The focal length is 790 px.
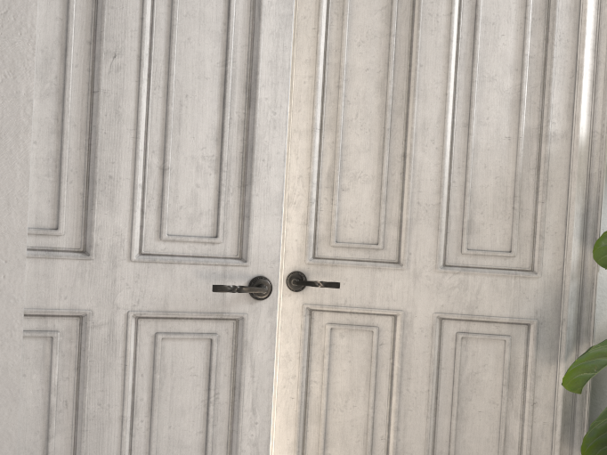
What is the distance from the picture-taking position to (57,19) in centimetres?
239

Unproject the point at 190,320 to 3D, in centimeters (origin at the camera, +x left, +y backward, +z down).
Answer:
(36, -252, 30)

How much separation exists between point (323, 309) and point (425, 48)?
105 cm

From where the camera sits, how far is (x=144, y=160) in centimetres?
247

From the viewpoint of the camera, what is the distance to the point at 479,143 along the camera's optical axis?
2.95 metres

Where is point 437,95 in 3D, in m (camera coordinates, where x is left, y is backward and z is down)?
(-0.50, -2.95, -0.49)

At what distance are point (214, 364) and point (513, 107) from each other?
4.73 feet

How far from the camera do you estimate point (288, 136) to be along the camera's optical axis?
3.03 metres

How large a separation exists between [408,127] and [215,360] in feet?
3.72

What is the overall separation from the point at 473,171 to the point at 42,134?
5.01 ft

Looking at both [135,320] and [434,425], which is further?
[434,425]

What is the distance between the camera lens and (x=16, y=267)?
2.33m

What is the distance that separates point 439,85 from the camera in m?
2.95

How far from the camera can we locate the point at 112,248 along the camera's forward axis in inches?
95.6

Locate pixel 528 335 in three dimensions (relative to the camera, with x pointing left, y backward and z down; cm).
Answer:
(-83, -292, 40)

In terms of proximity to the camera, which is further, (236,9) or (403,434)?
(403,434)

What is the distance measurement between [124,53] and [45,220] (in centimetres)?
56

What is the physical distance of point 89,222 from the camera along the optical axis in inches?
95.2

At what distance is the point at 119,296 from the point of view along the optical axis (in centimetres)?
244

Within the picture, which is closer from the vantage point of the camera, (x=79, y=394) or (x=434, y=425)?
(x=79, y=394)

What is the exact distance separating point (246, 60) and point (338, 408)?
1.34 meters
